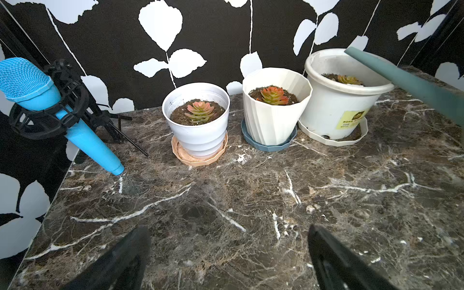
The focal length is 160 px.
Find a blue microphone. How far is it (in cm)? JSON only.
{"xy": [36, 93], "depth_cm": 20.5}
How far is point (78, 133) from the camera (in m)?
0.27
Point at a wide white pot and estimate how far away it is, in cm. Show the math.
Pixel: (271, 121)
Endpoints: (251, 136), (287, 69)
Size in pixels = √((287 - 251)² + (136 - 69)²) = 76 px
True size ≈ 16.2 cm
Depth = focal length × true size / size in pixels = 160 × 16.2 / 76 = 34.1 cm
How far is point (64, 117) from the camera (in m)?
0.23
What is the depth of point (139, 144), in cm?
41.7
